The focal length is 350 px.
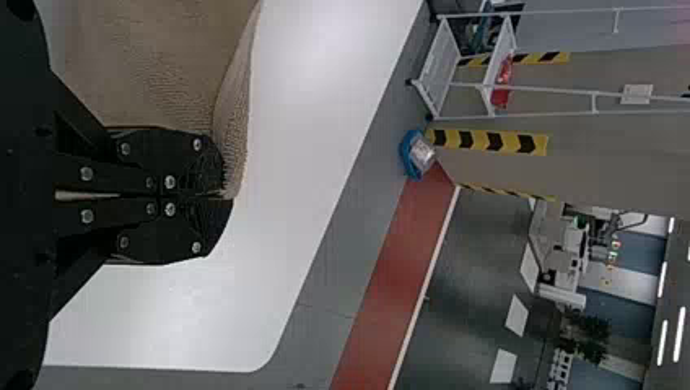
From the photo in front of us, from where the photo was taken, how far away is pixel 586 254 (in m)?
9.21

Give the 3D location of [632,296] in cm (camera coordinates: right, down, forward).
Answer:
(951.1, 348.4, 1180.6)

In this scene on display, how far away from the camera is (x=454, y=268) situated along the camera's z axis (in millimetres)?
3525

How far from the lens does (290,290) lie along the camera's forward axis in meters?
0.57

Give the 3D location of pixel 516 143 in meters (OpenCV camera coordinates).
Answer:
(1.022, -0.306, 2.161)

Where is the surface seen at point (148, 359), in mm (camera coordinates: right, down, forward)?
(-235, 195, 409)

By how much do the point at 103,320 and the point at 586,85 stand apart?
98.17 inches

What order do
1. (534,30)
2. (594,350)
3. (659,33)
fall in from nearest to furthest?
(659,33)
(534,30)
(594,350)

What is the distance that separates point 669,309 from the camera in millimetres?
9334

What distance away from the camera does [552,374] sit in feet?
40.86

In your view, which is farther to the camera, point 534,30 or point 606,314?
point 606,314

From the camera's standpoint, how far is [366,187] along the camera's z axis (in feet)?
6.87

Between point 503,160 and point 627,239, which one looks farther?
point 627,239

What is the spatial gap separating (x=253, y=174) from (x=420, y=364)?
10.755 ft

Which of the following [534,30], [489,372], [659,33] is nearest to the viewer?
[659,33]

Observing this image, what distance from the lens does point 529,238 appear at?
625.6 centimetres

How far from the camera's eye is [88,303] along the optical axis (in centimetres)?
35.3

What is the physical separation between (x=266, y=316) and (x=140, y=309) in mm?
189

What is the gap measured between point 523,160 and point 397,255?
1051mm

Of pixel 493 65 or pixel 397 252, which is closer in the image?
pixel 493 65

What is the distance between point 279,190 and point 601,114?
207.3cm

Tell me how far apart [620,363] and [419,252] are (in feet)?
43.47

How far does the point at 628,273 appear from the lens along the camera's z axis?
471.48 inches
